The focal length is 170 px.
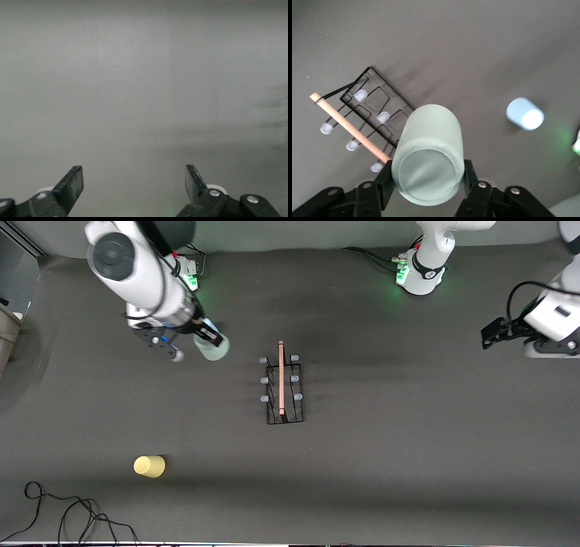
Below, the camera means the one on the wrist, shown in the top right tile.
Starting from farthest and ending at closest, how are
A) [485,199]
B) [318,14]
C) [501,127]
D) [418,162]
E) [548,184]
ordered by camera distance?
1. [548,184]
2. [501,127]
3. [318,14]
4. [418,162]
5. [485,199]

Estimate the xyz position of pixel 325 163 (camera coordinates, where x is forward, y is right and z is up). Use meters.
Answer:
(0.559, -0.361, -0.175)

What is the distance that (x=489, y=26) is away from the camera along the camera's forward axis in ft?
1.493

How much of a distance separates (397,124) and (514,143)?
15.06 inches

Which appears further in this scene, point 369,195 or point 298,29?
point 298,29

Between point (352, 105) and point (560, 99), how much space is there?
629mm

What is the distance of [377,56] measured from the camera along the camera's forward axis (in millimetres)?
463

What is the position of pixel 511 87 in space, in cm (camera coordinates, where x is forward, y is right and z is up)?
(51.2, 22.0, 6.5)

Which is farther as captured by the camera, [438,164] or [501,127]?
[501,127]

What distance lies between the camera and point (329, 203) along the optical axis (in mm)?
96

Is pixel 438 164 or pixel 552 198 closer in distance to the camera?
pixel 438 164

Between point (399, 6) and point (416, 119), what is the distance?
376 millimetres

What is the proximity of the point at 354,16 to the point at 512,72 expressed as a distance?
0.446 metres

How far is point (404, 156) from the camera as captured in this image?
0.412ft

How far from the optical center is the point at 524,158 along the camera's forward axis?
1.957 feet

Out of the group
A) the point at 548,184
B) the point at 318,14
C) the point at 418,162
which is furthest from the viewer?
the point at 548,184

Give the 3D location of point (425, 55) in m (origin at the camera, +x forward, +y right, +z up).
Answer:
(0.469, -0.031, 0.146)

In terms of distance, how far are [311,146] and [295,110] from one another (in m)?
0.119

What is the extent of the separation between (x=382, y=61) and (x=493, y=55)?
302 mm

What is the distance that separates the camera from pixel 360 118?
0.516 metres

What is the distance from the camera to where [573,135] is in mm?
579

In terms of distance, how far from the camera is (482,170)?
60.1 centimetres

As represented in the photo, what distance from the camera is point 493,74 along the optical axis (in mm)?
496
